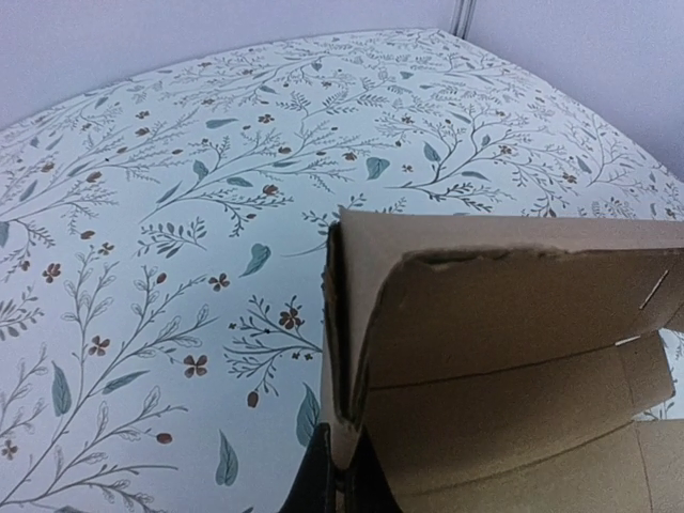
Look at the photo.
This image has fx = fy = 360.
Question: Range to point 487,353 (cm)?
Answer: 15.0 cm.

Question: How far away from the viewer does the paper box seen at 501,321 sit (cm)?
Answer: Its depth is about 13.6 cm.

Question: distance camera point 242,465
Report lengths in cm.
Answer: It's 14.5 cm away.

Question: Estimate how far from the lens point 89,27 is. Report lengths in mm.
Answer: Approximately 331 mm.

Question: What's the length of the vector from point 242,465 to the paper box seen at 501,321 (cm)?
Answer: They're about 13.2 cm apart.

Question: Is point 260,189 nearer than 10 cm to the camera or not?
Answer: No.

